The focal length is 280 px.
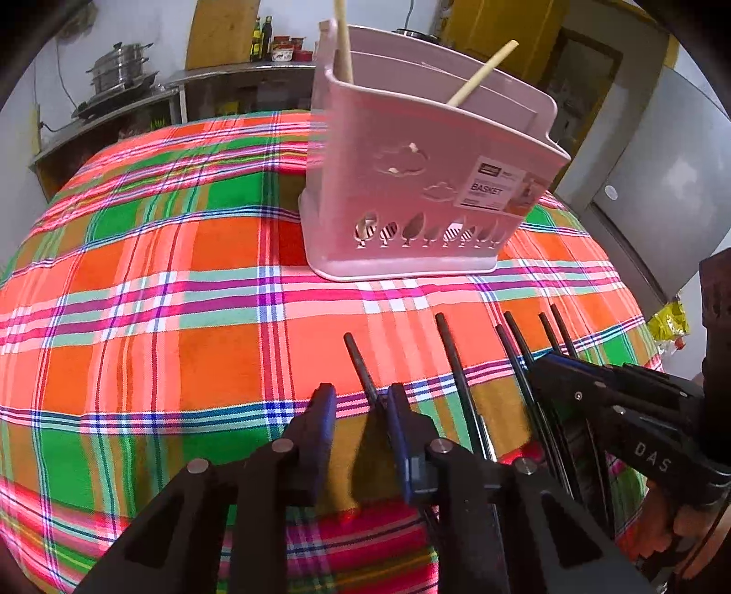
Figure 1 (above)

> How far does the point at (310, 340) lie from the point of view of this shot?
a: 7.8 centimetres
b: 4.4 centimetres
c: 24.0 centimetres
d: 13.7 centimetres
d
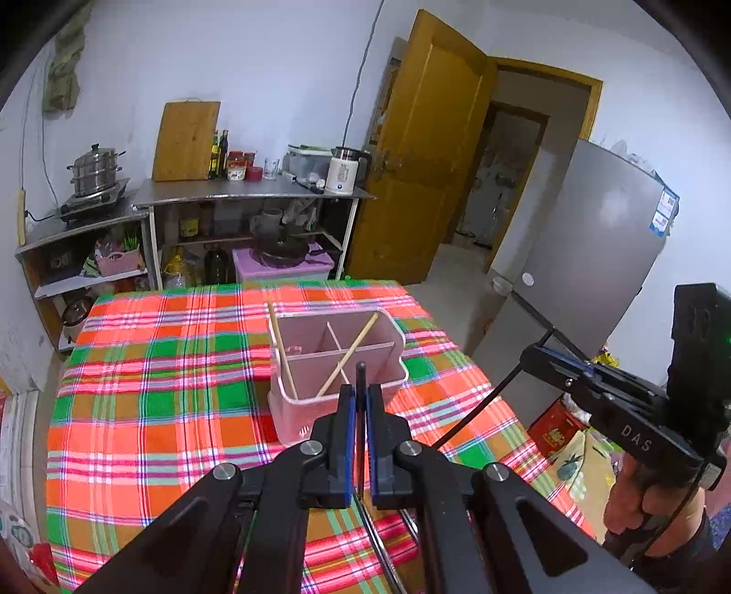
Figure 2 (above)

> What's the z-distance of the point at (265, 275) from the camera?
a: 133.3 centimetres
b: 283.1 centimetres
a
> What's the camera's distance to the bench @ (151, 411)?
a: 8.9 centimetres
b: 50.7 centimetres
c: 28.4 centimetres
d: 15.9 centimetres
c
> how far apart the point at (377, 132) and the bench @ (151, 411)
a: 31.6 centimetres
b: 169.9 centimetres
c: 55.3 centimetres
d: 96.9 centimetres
b
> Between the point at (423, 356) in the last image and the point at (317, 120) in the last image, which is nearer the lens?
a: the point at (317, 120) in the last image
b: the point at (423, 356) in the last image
b
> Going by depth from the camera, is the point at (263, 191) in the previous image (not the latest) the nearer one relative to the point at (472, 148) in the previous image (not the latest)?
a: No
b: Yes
a
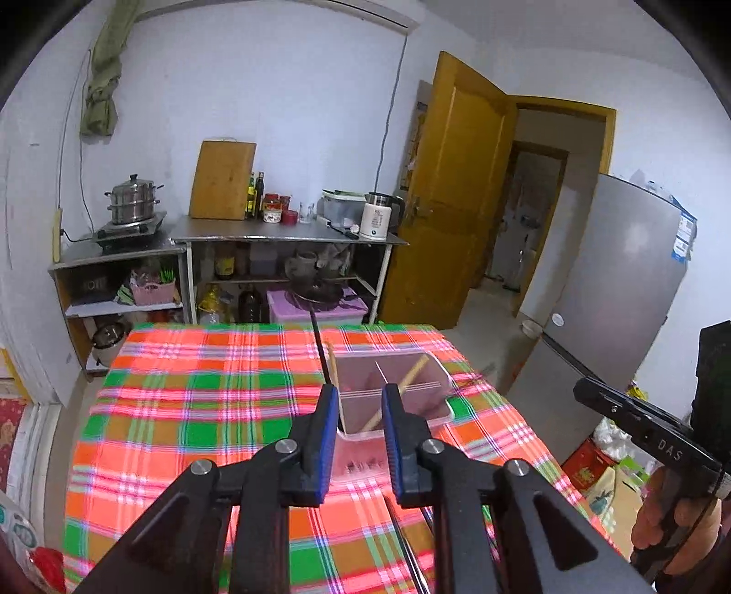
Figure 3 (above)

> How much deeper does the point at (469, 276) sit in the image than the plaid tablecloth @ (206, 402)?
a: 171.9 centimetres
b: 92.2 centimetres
a
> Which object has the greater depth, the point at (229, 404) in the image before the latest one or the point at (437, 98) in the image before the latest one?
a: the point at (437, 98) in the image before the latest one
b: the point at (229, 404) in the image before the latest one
a
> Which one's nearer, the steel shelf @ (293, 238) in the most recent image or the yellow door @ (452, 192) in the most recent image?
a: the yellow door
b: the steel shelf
b
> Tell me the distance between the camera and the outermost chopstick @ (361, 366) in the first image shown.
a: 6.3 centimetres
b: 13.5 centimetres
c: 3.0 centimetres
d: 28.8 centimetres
b
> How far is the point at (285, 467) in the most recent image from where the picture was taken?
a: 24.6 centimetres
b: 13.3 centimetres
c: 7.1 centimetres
c
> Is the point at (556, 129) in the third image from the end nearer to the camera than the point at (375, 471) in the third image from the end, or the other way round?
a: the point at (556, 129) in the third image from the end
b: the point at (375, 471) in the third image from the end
b
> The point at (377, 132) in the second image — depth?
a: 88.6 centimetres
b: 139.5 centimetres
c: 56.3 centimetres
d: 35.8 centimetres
b
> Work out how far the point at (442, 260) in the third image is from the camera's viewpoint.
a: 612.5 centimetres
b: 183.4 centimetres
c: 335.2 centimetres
b
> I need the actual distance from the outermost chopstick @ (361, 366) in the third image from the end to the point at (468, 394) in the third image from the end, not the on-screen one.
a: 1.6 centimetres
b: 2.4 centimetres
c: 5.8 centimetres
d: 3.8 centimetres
c
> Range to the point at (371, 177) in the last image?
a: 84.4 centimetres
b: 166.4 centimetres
b
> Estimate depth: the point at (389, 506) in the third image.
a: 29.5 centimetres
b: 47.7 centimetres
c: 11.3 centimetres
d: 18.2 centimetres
a
